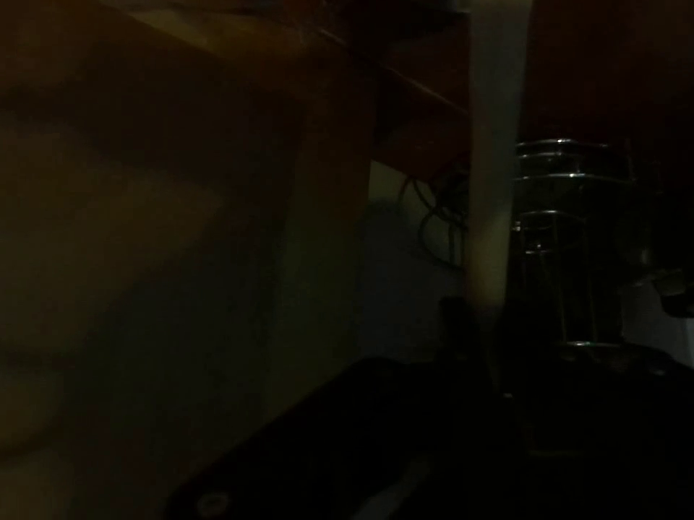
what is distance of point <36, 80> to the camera 200 millimetres
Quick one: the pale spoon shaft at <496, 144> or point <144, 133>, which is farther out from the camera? Point <144, 133>
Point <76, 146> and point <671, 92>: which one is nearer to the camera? Point <76, 146>
